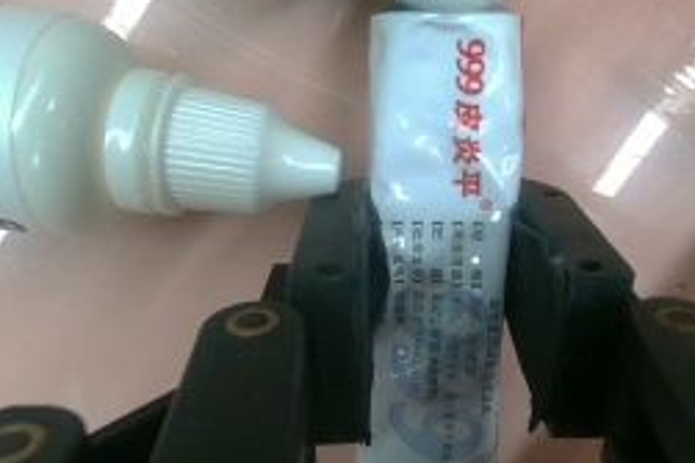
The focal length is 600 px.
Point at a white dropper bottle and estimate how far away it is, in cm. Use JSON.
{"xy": [26, 103], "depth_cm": 7.2}
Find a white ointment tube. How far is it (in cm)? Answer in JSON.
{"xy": [447, 214], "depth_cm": 8.4}
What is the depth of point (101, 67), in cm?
7.7
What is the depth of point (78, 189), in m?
0.077
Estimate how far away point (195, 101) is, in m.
0.080
